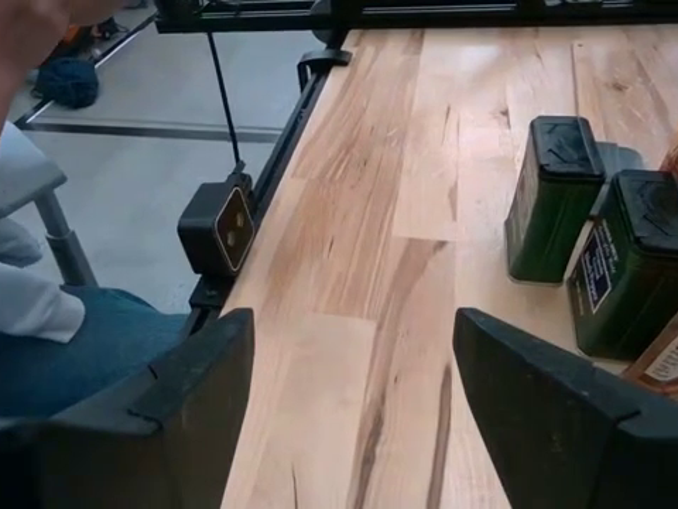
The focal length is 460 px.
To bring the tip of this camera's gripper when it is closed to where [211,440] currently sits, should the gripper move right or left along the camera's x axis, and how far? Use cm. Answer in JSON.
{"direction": "left", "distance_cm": 2.6}

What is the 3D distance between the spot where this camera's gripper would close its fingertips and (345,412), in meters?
0.14

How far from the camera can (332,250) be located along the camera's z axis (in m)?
0.32

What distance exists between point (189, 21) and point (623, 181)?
613 mm

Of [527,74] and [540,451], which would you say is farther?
[527,74]

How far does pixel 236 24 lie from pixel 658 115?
0.51 metres

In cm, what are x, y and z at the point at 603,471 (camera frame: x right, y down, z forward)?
(3.5, 2.9, 6.2)

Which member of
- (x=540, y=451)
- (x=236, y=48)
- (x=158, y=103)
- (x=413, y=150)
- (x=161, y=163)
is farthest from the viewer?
(x=236, y=48)

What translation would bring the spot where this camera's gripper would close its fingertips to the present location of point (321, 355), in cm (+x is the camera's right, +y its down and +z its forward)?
(-1.5, 3.9, 14.9)

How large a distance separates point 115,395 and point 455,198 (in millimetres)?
314

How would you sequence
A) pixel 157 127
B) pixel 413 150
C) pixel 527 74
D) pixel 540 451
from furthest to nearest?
pixel 157 127 > pixel 527 74 > pixel 413 150 > pixel 540 451

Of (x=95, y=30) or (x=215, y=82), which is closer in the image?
(x=215, y=82)

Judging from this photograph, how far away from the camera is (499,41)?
1.750 feet

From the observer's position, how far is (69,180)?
174.2cm

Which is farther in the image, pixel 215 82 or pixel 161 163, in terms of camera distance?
pixel 215 82

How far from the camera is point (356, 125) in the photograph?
43.0 centimetres

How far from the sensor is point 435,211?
13.30 inches

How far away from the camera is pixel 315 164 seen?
0.39 metres

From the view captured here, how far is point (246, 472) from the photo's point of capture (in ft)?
0.71

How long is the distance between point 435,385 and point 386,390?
0.03 meters

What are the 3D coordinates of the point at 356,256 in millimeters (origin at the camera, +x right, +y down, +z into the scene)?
(11, 1, 311)

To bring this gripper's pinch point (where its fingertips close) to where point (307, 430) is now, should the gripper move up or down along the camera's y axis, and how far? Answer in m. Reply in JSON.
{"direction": "down", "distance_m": 0.070}

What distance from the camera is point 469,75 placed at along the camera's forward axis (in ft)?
1.58

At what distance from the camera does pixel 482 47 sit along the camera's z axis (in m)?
0.53

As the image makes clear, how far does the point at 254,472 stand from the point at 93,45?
3.08 meters

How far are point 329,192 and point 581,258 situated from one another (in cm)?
18.1

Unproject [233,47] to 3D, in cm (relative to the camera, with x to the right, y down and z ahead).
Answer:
(-57.0, -111.7, 243.1)
